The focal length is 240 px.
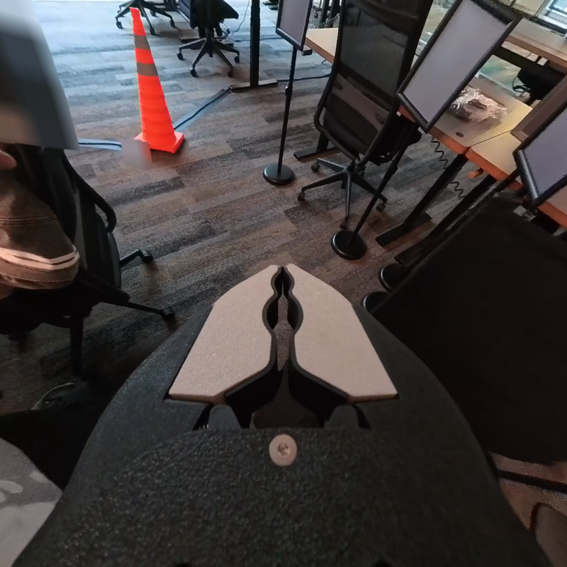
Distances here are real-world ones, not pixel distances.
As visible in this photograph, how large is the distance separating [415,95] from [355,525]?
123.6 cm

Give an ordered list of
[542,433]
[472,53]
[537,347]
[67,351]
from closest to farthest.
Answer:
[537,347] → [542,433] → [472,53] → [67,351]

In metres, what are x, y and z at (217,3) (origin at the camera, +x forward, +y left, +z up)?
(2.202, 0.608, 2.588)

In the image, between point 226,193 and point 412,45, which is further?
point 226,193

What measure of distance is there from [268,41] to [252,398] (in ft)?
15.044

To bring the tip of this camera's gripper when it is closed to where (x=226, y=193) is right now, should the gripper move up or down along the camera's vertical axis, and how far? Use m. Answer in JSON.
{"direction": "up", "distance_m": 0.640}

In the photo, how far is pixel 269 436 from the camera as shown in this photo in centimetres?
5.2

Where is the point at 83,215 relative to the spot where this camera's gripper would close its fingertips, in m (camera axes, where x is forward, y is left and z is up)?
(0.709, 0.716, 0.235)

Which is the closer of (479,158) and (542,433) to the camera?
(542,433)

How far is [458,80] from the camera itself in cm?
76.2

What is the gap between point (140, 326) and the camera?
3.904ft

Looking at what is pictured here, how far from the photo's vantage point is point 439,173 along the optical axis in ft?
7.184

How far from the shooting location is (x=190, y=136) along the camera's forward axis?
1.997 m

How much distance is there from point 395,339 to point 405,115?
137.2 centimetres

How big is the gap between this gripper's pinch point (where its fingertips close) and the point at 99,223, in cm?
112.1

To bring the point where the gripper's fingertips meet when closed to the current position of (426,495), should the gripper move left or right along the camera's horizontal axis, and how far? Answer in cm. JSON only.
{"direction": "right", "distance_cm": 2.6}

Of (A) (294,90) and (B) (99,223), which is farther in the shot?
(A) (294,90)

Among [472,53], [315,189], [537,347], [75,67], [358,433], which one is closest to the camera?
[358,433]

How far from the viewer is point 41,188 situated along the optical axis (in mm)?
479

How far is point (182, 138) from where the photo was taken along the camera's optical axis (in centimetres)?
191.9

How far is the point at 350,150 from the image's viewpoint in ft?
4.531

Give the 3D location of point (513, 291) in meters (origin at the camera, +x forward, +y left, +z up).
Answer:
(0.399, -0.385, -0.014)

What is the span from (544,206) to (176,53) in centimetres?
367.7

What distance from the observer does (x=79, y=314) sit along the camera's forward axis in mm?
820

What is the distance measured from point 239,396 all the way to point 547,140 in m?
0.969

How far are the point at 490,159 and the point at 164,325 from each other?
160.2cm

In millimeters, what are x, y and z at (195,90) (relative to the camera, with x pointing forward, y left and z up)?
(2363, 870, 1914)
